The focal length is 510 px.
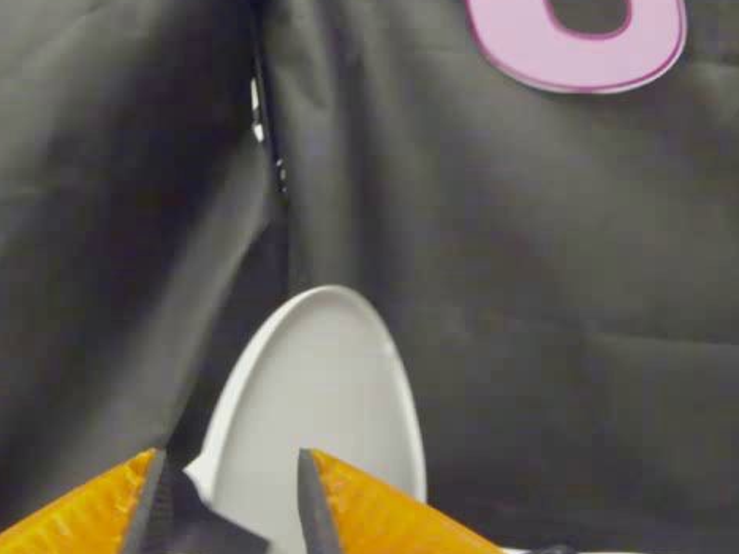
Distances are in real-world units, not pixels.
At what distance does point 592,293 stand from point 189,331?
0.481 metres

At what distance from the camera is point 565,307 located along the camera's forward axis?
0.620 m

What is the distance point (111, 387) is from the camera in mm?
435

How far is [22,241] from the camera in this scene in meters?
0.338

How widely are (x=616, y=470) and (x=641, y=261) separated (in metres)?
0.356

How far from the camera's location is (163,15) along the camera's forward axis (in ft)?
1.353

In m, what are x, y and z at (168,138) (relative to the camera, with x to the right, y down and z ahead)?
(-0.197, -0.158, 0.462)

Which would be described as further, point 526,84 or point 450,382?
point 450,382

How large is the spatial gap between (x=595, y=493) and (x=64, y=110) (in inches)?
34.79

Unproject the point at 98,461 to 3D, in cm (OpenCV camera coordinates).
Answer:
(-24.9, 21.6, 41.7)

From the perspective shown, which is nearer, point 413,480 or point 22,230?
point 22,230

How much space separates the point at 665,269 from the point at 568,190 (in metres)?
0.171

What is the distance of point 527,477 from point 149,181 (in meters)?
0.702

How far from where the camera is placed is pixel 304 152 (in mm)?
574

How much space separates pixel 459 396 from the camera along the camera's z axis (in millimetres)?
708

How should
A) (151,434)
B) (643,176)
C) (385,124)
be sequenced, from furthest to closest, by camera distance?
1. (385,124)
2. (643,176)
3. (151,434)

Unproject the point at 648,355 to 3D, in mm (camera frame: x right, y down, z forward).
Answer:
(374, 124, 590)

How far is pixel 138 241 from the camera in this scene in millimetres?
450

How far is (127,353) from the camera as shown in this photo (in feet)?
1.475

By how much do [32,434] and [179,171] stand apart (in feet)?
1.103

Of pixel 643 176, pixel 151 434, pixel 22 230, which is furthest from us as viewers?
pixel 643 176

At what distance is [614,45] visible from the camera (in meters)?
0.499

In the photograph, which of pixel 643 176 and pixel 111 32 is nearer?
pixel 111 32
